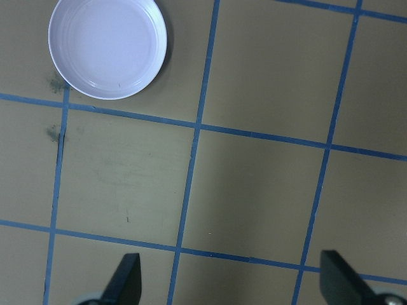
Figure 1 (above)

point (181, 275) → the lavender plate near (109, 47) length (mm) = 442
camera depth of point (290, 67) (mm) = 521
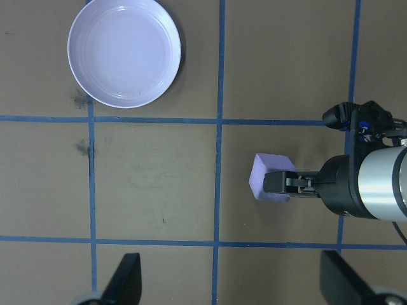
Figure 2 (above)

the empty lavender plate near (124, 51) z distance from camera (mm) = 534
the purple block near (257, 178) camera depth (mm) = 502
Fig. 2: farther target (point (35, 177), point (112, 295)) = point (35, 177)
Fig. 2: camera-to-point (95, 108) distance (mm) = 549
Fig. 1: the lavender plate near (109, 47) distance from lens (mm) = 513
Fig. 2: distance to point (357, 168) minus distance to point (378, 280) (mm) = -266
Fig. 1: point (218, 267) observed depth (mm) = 566
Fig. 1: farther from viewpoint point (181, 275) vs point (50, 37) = point (181, 275)
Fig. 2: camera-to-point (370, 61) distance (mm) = 535
